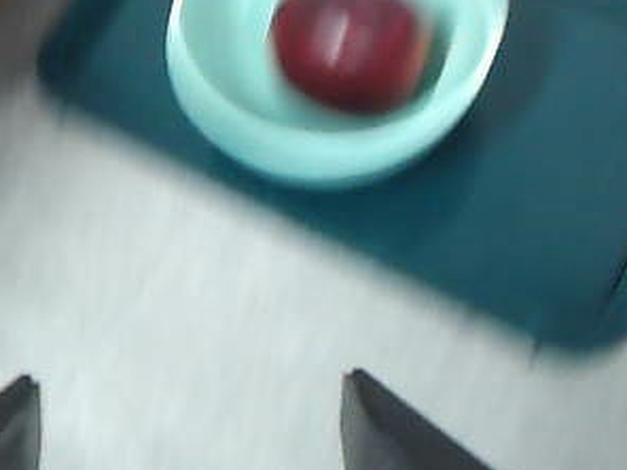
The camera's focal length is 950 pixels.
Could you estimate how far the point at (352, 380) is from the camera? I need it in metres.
Looks like 0.123 m.
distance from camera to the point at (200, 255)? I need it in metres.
About 0.381 m.
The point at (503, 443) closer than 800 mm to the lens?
yes
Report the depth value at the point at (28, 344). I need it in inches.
14.6 in or so.
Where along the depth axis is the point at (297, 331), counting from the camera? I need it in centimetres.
Approximately 36.8 cm.
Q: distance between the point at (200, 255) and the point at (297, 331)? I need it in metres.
Somewhere around 0.050 m.
